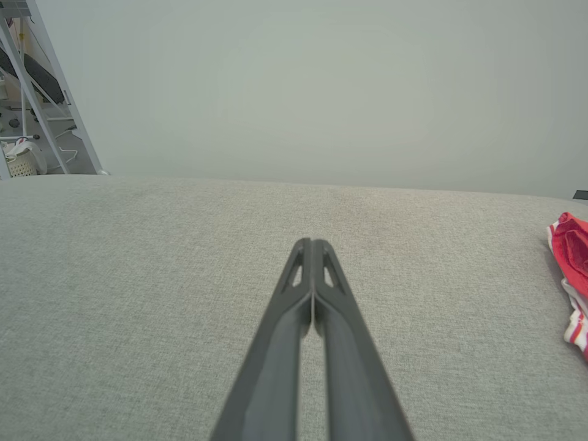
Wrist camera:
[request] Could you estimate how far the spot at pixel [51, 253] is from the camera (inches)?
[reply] 12.6
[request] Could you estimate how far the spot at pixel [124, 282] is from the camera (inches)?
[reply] 11.0
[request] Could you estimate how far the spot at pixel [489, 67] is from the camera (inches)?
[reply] 18.1
